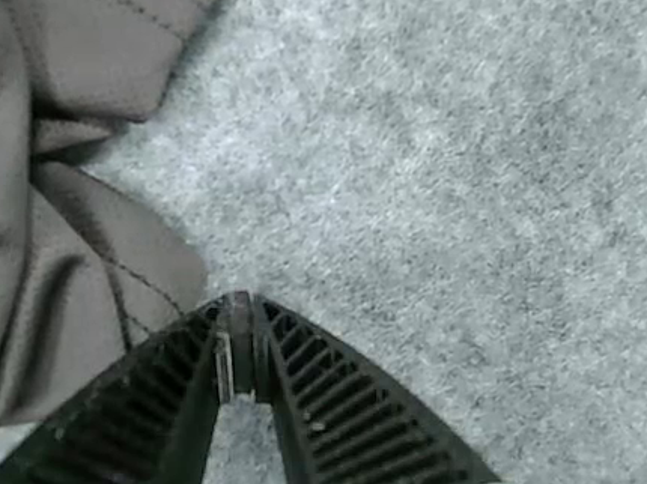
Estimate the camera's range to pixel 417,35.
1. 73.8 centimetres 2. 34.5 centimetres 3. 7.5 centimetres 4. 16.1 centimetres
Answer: 4. 16.1 centimetres
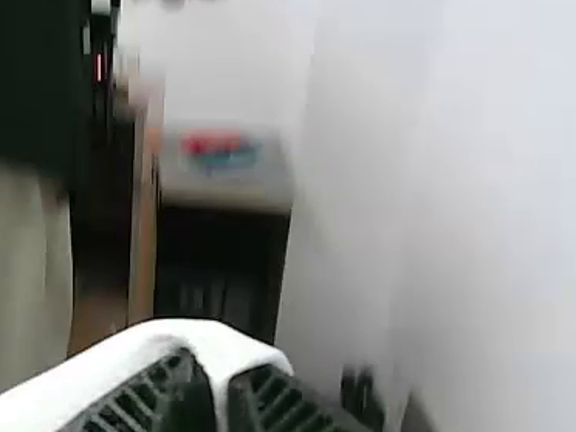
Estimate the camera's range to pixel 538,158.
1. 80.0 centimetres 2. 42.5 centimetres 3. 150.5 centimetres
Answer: 1. 80.0 centimetres
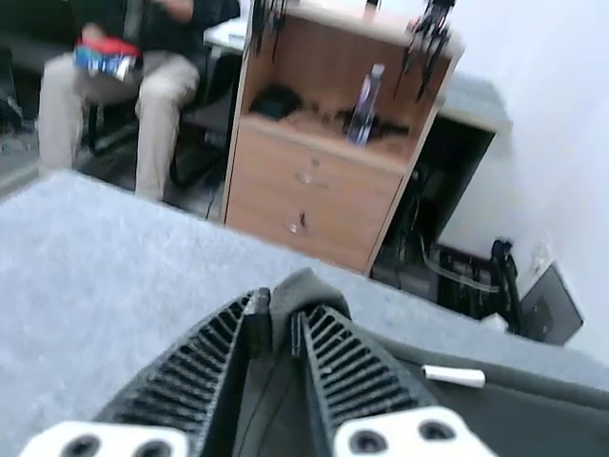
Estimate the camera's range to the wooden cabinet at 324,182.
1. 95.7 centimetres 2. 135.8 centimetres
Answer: 2. 135.8 centimetres
